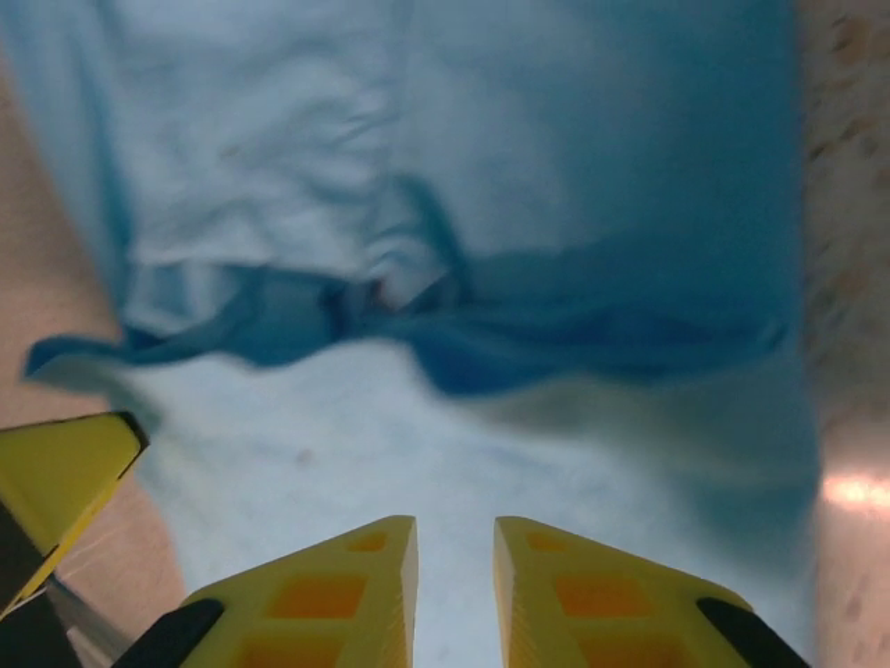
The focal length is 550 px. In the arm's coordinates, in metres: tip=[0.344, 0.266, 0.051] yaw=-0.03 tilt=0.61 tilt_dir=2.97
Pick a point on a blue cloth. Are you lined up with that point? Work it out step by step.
Blue cloth: at (530, 191)
Spot straight below the gripper: (540, 453)
Offset right in the image ≈ -0.008 m
Offset up in the image ≈ 0.054 m
Image right, in the arm's axes = (cos(yaw), sin(yaw)) = (cos(-0.03), sin(-0.03)) = (1.000, -0.030)
Image up, in the arm's axes = (-sin(yaw), cos(yaw)) = (0.030, 1.000)
Move = offset right × image right + offset up × image up = -0.008 × (1.000, -0.030) + 0.054 × (0.030, 1.000) = (-0.006, 0.054) m
New position = tip + move = (0.344, 0.266) + (-0.006, 0.054) = (0.338, 0.320) m
Length of the move = √((-0.006)² + 0.054²) = 0.054 m
Lined up (within 0.02 m)? 0.054 ≥ 0.02, so no
